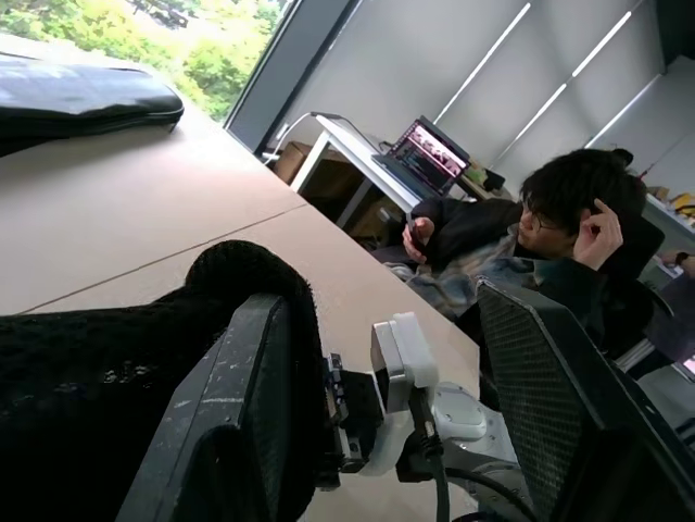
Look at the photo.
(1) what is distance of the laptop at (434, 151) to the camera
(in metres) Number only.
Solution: 1.797
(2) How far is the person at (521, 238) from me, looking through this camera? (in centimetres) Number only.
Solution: 111.4
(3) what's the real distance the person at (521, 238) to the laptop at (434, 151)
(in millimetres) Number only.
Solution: 796
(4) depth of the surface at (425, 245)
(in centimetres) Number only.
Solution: 116.2
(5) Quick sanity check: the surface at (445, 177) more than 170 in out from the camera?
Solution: no
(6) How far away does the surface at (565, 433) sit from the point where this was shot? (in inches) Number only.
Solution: 2.6
